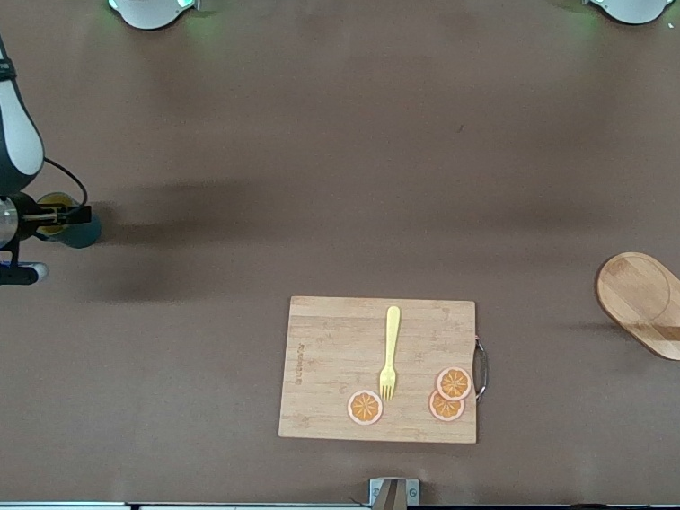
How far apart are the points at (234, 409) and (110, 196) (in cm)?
48.5
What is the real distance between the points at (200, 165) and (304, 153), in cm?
20.8
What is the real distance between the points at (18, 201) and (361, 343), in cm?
56.8
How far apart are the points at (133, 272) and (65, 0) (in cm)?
67.2
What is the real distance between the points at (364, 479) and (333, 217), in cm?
46.0
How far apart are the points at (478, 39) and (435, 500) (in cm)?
89.8
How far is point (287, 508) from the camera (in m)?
0.966
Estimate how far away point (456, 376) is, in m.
1.009
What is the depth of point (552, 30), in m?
1.273
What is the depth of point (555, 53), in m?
1.258
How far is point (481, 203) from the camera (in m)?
1.141
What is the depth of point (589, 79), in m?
1.233
